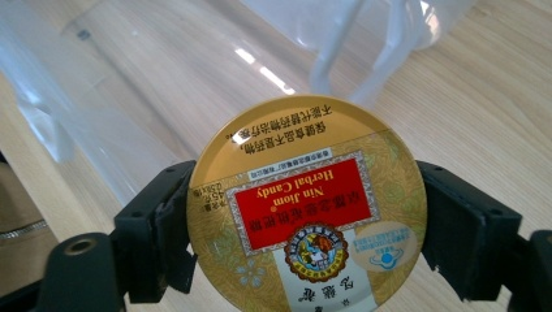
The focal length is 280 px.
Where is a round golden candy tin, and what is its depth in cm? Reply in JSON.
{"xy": [307, 211], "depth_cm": 7.6}
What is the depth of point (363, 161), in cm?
7.6
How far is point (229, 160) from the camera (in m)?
0.077
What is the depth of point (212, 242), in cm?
7.7
